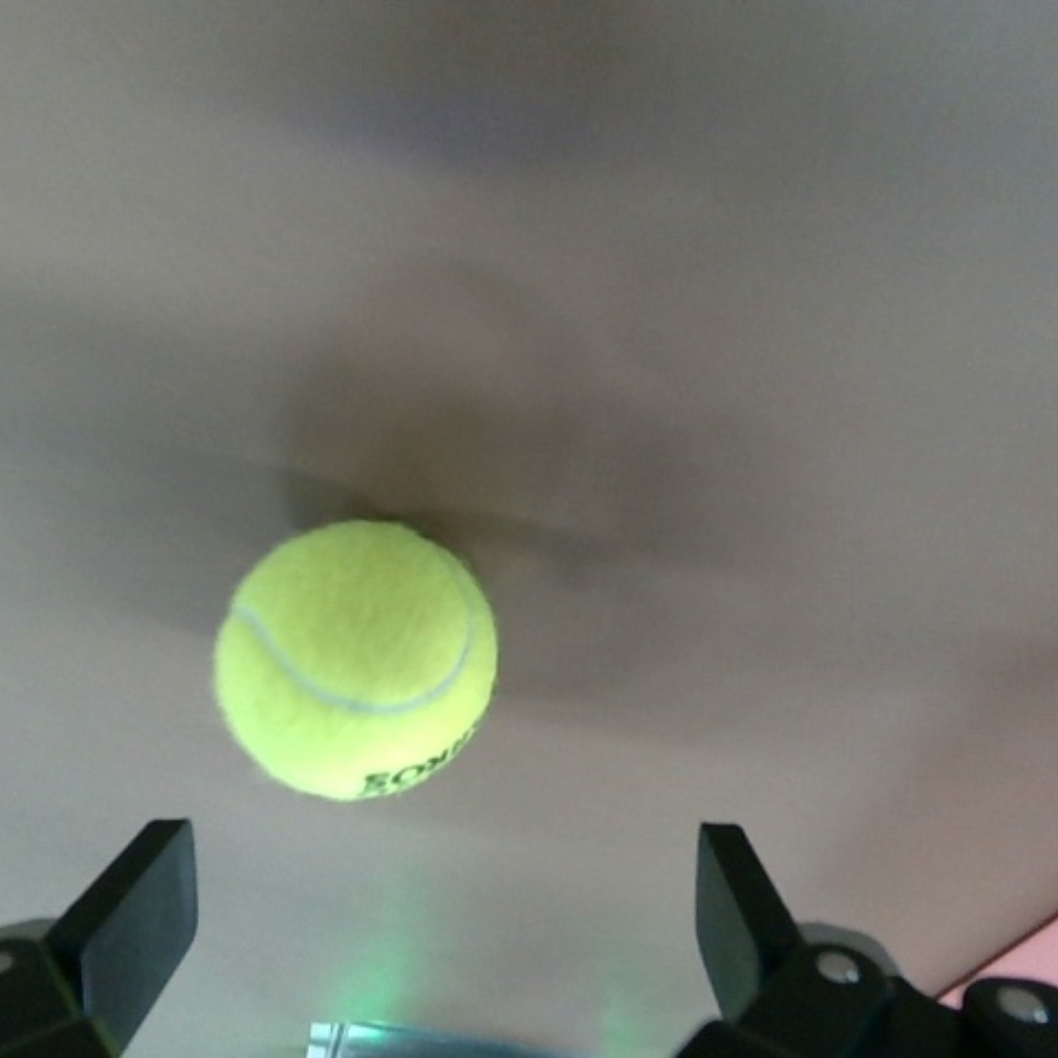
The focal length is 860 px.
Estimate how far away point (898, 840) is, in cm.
30.3
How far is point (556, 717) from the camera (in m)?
0.270
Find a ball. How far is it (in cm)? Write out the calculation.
Position in the image: (358, 660)
Edges: (254, 761), (457, 558)
Span in pixels = √((457 - 254)² + (761 - 558)²) = 287 px
True span ≈ 6.6 cm
Depth = focal length × true span / span in pixels = 860 × 6.6 / 287 = 19.8 cm
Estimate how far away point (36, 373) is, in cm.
20.1
